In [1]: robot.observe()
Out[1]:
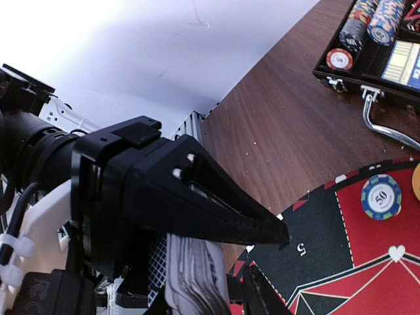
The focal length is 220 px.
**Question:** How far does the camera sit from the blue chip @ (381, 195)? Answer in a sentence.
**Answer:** Looking through the camera, the blue chip @ (381, 195) is about 0.160 m away.

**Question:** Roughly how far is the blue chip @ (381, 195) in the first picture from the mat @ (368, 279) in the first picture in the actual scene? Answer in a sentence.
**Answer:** The real-world distance between the blue chip @ (381, 195) in the first picture and the mat @ (368, 279) in the first picture is approximately 0.081 m.

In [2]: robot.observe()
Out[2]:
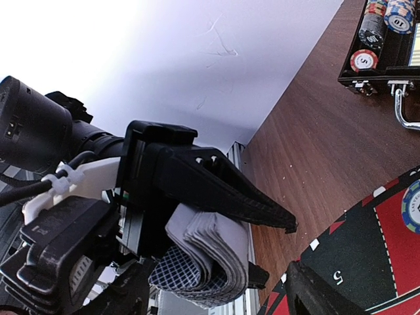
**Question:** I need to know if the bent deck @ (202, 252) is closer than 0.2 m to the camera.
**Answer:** Yes.

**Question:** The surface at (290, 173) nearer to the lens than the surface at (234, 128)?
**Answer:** Yes.

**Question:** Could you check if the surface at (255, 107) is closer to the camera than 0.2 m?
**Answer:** No.

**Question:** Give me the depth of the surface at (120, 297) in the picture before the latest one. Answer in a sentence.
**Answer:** The surface at (120, 297) in the picture before the latest one appears at a camera distance of 0.096 m.

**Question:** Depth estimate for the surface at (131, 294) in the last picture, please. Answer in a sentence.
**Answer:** The picture puts the surface at (131, 294) in the last picture at a depth of 0.076 m.

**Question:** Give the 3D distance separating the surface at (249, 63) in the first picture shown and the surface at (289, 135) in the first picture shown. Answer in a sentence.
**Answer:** The distance of the surface at (249, 63) in the first picture shown from the surface at (289, 135) in the first picture shown is about 0.306 m.

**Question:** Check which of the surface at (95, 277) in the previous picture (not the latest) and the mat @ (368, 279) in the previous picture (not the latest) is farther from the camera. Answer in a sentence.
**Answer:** Of the surface at (95, 277) in the previous picture (not the latest) and the mat @ (368, 279) in the previous picture (not the latest), the one with the larger depth is the mat @ (368, 279) in the previous picture (not the latest).

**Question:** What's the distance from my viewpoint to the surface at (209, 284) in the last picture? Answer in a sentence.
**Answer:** The surface at (209, 284) in the last picture sits 0.089 m from the camera.

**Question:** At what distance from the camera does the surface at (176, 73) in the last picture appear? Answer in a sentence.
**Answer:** The distance from the camera to the surface at (176, 73) in the last picture is 0.530 m.

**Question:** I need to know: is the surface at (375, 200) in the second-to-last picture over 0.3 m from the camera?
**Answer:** No.

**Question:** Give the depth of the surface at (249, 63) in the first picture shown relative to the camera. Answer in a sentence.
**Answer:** The distance between the lens and the surface at (249, 63) in the first picture shown is 0.540 m.

